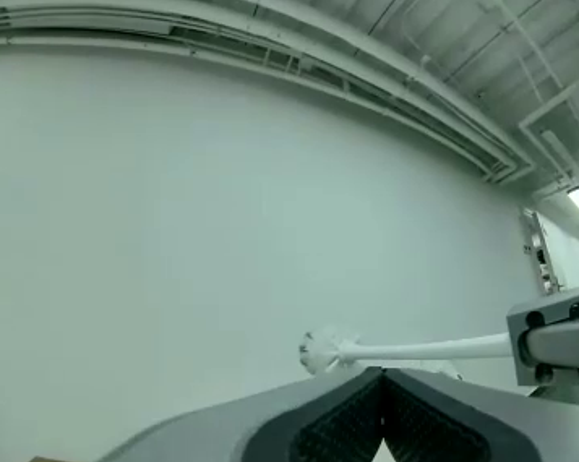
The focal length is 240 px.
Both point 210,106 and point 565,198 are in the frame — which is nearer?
point 210,106

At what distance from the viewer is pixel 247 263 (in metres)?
1.00

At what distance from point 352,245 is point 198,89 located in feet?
3.73

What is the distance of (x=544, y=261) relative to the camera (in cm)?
174.5

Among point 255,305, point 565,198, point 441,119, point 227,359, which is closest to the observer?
point 227,359

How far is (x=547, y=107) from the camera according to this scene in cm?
108.8

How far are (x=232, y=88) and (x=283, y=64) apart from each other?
0.36m

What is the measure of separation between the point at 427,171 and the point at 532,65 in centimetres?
125.2

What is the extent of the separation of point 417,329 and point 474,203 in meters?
1.34

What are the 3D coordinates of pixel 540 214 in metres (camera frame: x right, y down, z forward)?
(3.269, -0.307, 2.130)

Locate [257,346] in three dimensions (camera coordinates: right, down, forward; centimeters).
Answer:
(-13.6, 41.8, 88.0)

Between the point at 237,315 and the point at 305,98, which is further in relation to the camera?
the point at 305,98

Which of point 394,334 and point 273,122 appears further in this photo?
point 273,122

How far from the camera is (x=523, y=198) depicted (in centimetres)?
211.2

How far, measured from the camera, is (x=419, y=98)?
1.32 meters

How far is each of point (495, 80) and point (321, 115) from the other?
4.757 feet

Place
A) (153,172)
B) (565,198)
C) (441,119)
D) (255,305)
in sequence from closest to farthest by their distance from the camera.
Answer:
(255,305), (153,172), (441,119), (565,198)

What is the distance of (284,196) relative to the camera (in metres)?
1.16

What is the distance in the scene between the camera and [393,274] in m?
1.16

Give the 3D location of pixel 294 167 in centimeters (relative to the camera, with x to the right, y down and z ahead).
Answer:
(1.7, -31.4, 123.8)

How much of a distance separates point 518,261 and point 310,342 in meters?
2.46

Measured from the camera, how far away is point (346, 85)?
140.9 centimetres

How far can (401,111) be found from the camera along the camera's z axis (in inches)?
60.67
